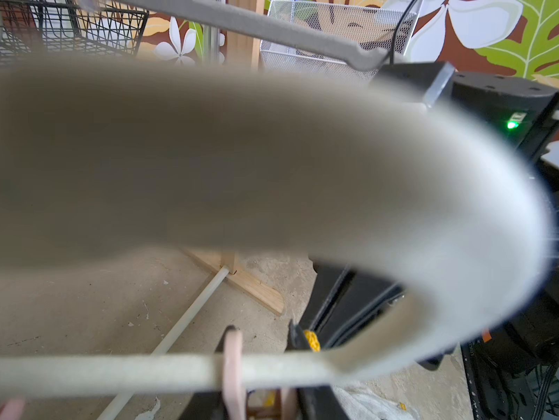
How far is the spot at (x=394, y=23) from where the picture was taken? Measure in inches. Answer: 18.8
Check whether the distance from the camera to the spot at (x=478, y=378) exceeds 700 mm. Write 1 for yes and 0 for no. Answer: 0
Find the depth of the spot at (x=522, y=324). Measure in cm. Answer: 34.5
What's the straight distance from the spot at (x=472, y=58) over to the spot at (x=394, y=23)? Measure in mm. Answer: 155
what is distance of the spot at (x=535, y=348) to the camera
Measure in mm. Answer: 335
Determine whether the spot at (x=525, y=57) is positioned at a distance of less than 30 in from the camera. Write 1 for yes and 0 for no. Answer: 1
